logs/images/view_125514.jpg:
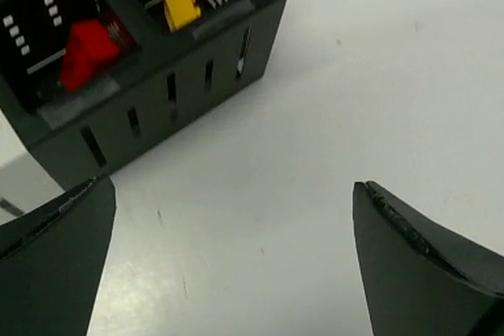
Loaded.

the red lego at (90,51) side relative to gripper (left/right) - left
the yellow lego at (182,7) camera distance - 40.8cm
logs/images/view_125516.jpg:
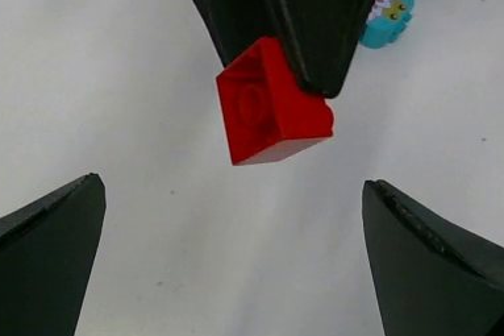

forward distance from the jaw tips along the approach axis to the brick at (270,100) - 2.4cm
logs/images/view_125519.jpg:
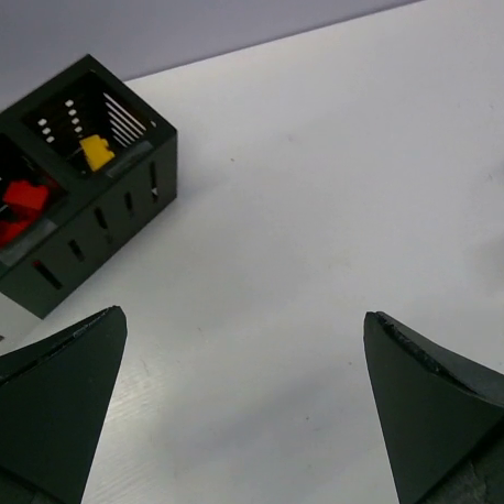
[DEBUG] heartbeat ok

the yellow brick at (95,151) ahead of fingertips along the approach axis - 27.3cm
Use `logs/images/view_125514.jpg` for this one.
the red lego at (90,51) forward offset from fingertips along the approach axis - 18.1cm
